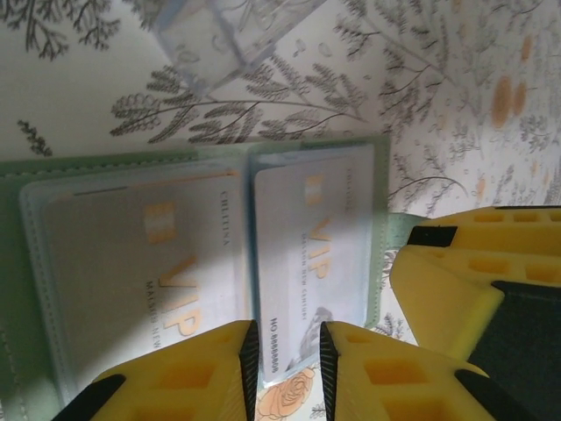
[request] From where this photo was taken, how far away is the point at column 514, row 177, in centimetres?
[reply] Depth: 31.7 cm.
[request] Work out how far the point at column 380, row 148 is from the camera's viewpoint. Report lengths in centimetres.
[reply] Close to 16.1 cm.
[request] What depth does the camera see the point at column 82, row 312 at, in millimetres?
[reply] 88 mm.
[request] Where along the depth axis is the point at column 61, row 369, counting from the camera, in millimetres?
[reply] Its depth is about 88 mm.
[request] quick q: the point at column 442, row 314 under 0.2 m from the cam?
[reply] Yes.
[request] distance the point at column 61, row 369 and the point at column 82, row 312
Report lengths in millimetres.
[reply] I get 16 mm.
